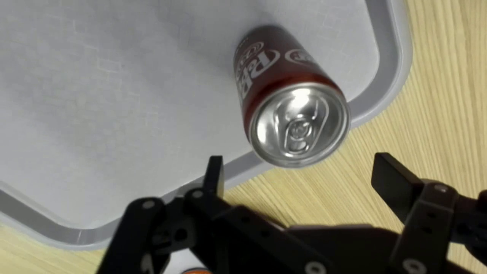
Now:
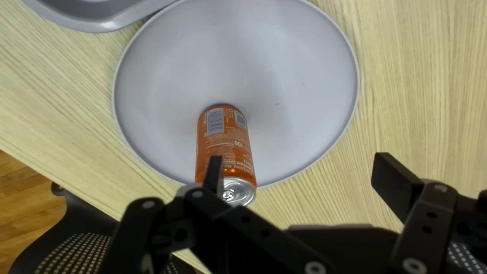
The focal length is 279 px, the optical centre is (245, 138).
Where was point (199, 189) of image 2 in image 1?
on the gripper
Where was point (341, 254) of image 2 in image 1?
on the gripper
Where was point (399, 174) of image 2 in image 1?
on the gripper
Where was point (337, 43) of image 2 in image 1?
hidden
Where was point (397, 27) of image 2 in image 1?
[324, 209]
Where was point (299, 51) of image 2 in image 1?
hidden
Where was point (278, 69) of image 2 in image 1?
hidden
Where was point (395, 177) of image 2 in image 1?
on the gripper
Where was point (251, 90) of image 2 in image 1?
hidden
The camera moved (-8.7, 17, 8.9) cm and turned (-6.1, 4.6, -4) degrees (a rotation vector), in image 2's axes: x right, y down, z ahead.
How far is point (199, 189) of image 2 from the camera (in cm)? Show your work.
Same point in image 1: it moves with the camera, so can't triangulate
Depth ≈ 11.9 cm
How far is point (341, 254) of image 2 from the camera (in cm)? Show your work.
Same point in image 1: it moves with the camera, so can't triangulate
Depth ≈ 8.6 cm
